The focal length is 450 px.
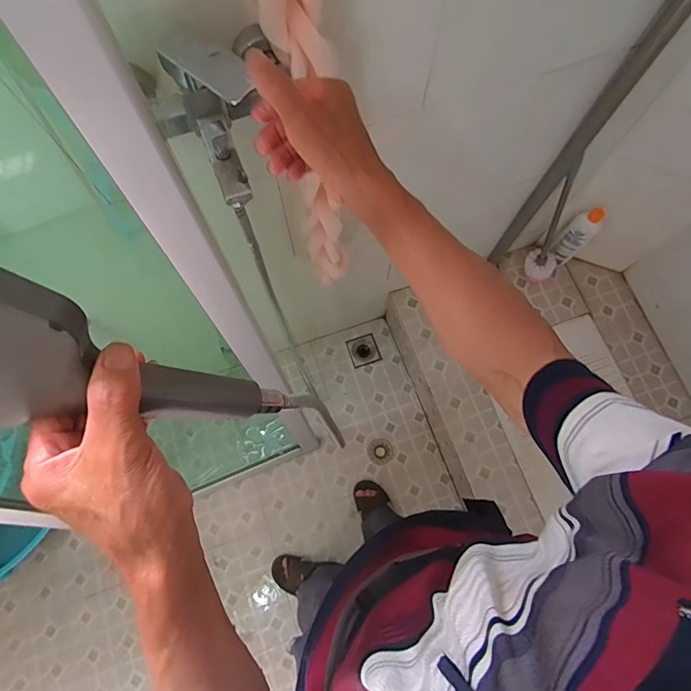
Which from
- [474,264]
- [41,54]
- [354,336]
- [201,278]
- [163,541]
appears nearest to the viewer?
[163,541]

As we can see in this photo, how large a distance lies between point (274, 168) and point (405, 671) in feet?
1.308

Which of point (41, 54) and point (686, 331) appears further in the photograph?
point (686, 331)

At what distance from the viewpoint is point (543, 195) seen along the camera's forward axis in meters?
1.024

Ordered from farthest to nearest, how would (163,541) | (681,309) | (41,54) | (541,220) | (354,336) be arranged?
(354,336) > (541,220) > (681,309) > (41,54) > (163,541)

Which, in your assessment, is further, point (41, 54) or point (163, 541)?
point (41, 54)

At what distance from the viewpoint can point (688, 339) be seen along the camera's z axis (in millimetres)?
1155

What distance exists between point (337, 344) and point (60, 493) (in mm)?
1273

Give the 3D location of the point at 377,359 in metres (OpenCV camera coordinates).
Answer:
(0.105, 0.046, 1.480)

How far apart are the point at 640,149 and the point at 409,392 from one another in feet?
2.828

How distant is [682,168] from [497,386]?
803mm

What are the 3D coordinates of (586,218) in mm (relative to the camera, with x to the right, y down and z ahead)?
(607, -320, 1126)

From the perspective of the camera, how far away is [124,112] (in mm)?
323

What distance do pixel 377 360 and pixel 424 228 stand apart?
112.0 cm

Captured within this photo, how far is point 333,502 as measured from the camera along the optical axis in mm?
1352

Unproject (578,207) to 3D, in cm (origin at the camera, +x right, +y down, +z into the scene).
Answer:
(62.5, -37.0, 119.9)

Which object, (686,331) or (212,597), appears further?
(686,331)

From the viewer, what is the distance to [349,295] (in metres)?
1.355

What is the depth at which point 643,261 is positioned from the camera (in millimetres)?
1161

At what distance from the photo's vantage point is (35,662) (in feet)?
4.073

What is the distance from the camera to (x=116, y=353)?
0.813ft

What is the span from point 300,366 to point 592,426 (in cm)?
72.7

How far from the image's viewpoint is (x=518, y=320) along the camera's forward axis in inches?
14.82
